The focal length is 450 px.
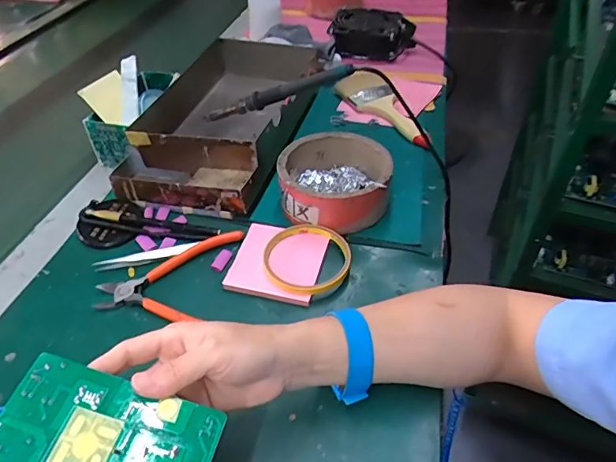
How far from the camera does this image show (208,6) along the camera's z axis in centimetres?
124.2

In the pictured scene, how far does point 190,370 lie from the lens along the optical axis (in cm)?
26.0

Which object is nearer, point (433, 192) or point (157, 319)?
point (157, 319)

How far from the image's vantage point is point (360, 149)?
0.521 m

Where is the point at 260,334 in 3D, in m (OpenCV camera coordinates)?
(-0.030, 0.065, 0.284)

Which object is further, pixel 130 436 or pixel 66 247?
pixel 66 247

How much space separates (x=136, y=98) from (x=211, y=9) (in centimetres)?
78.9

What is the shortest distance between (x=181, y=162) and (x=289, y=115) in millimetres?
144

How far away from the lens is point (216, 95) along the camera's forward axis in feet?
2.240

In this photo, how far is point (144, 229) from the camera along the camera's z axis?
1.589 feet

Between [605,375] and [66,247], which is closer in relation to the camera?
[605,375]

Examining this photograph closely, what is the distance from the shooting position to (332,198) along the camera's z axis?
442mm

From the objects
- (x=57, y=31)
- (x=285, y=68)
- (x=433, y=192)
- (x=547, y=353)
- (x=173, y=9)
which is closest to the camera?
(x=547, y=353)

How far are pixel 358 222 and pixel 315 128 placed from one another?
0.191m

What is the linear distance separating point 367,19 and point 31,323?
2.239 feet

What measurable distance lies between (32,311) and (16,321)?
0.015 m

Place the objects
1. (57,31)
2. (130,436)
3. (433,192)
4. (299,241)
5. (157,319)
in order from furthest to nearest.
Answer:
(57,31)
(433,192)
(299,241)
(157,319)
(130,436)

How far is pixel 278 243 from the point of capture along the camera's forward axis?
47.4 centimetres

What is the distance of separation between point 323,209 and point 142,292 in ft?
0.628

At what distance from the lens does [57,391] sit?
254mm

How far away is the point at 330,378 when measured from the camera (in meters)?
0.317

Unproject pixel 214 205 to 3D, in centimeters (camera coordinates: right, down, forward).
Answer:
(-10.1, -2.8, 48.8)

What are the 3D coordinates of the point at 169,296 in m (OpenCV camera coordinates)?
(-0.131, 0.062, 0.430)
